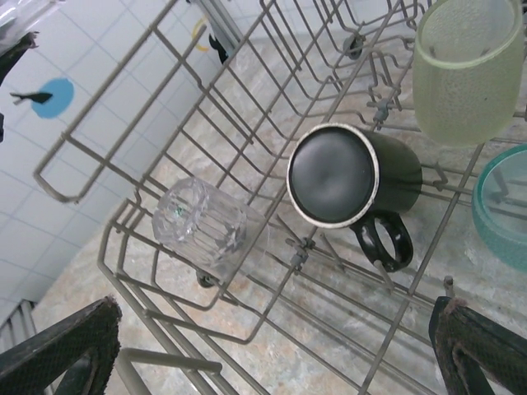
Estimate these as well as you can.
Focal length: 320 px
<question>If the gripper were to line up with the dark mug located at (353, 178), would it shift left or right?</question>
<answer>right</answer>
<question>Would moving the gripper 290 mm in its pointing direction leave it still before the dark mug located at (353, 178)?</question>
<answer>no</answer>
